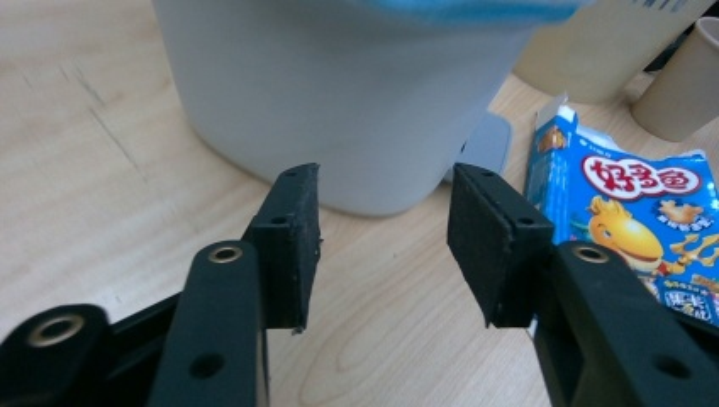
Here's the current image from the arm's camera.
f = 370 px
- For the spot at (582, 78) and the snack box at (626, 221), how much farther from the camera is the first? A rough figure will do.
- 99mm
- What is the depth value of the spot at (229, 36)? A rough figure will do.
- 152mm
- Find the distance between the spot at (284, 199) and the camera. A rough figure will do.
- 92mm
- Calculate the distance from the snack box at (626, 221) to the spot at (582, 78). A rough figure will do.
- 162mm
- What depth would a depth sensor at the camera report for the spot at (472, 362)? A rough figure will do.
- 185mm
